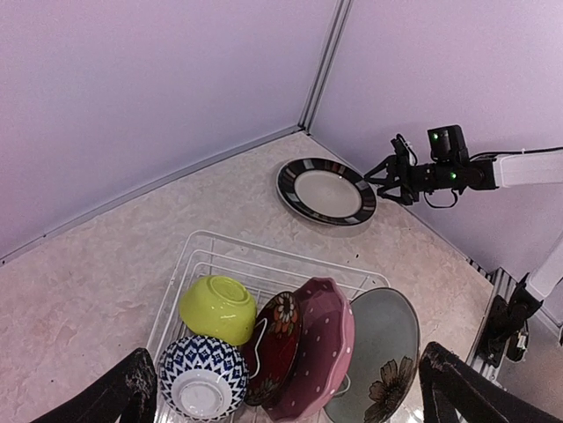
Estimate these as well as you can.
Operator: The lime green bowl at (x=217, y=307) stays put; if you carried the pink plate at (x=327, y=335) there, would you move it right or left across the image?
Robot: Left.
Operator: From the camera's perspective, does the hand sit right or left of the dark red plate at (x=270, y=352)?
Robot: Right.
